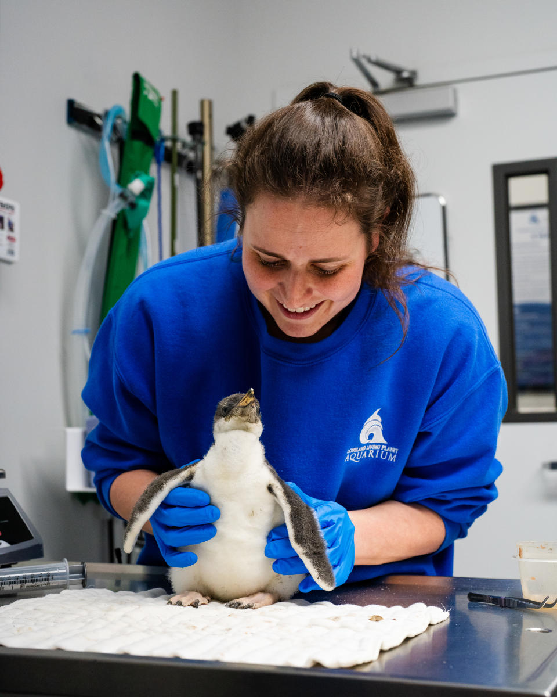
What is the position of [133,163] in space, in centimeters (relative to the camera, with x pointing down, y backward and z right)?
(-63, -248, -49)

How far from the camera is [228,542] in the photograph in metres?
1.03

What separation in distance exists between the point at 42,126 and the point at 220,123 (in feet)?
4.87

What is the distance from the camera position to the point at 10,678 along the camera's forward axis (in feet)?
2.51

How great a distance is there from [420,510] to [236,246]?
1.93 feet

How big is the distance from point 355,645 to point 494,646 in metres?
0.18

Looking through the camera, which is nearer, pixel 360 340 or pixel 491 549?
pixel 360 340

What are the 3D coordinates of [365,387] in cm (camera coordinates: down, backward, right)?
(7, -126, 15)

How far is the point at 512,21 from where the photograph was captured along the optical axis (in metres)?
3.20

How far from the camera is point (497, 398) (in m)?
1.28

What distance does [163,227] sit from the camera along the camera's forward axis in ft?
9.95

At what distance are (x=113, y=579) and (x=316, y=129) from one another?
0.84 meters

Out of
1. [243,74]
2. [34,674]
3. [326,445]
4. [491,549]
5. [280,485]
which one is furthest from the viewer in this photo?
[243,74]

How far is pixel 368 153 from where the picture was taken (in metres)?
1.10

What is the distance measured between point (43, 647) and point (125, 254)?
177cm

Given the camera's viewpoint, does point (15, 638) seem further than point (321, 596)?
No

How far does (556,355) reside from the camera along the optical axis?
3.19 meters

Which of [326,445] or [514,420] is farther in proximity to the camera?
[514,420]

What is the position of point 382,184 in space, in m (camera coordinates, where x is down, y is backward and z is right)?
(-0.26, -1.15, 0.16)

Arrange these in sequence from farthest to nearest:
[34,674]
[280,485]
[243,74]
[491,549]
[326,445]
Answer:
[243,74], [491,549], [326,445], [280,485], [34,674]

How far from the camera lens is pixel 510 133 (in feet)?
10.5

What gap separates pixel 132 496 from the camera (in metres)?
1.25

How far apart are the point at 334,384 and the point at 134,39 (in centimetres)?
209
